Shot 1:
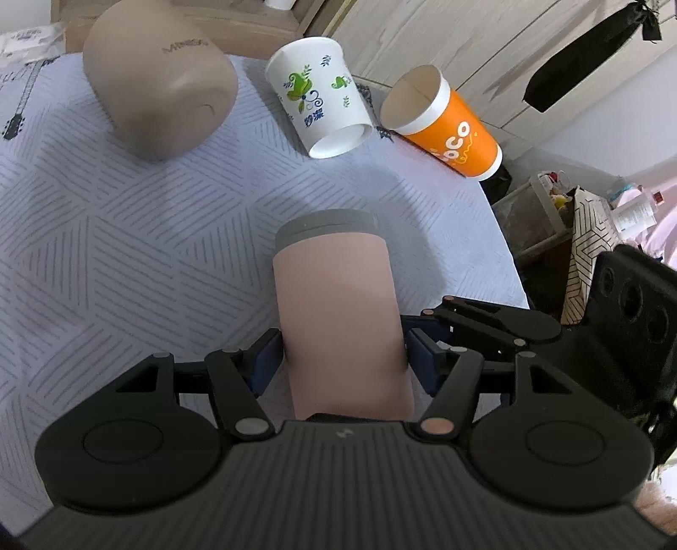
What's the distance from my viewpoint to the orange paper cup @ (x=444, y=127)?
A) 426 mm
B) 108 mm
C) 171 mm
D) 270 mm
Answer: D
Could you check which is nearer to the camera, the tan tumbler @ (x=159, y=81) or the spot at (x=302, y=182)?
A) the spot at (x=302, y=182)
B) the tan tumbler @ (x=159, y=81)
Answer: B
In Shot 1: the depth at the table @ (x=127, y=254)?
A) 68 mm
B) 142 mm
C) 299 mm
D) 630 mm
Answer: B
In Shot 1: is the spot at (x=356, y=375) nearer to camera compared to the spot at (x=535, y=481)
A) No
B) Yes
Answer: A
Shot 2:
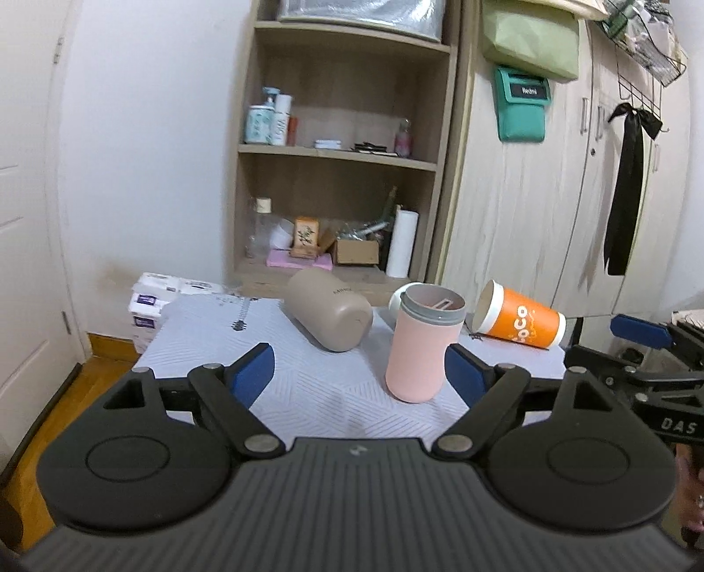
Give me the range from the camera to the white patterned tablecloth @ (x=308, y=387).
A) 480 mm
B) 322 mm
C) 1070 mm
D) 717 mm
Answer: B
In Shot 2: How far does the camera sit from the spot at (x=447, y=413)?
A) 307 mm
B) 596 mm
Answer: A
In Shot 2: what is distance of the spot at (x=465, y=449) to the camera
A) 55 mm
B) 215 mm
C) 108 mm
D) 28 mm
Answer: A
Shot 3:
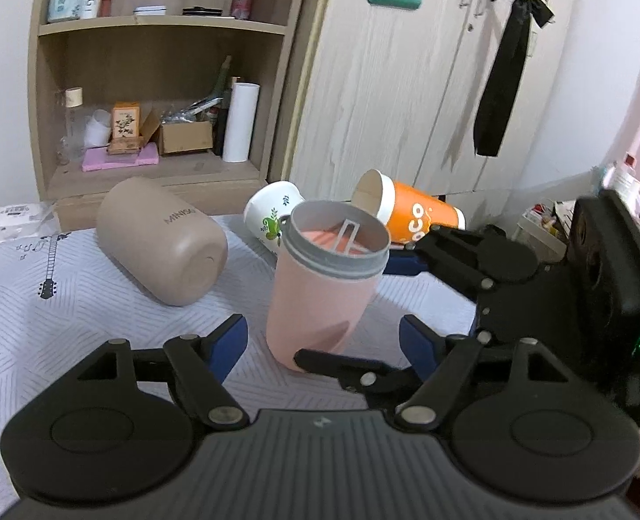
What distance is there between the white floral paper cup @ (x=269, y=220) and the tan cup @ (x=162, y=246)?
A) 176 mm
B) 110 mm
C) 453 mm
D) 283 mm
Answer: B
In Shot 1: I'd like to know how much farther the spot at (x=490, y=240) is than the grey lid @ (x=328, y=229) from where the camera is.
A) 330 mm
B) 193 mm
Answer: B
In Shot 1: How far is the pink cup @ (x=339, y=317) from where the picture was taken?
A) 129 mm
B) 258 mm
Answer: A
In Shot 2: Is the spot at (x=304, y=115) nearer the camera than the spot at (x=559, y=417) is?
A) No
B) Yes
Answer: A
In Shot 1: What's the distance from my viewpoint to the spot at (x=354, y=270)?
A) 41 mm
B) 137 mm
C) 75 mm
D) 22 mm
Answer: B
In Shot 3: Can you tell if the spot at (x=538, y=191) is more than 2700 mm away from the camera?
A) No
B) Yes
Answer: A
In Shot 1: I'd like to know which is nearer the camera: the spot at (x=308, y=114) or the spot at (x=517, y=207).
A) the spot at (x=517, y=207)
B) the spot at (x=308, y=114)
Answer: B
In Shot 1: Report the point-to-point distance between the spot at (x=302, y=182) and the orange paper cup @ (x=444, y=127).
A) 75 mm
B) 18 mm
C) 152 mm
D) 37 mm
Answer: C
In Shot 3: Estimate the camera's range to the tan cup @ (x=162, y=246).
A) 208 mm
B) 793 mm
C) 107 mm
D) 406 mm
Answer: A
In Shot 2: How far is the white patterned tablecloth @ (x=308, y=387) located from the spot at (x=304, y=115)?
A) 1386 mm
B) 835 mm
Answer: B
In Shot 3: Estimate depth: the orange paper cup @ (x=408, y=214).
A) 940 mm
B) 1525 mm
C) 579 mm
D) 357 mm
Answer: D
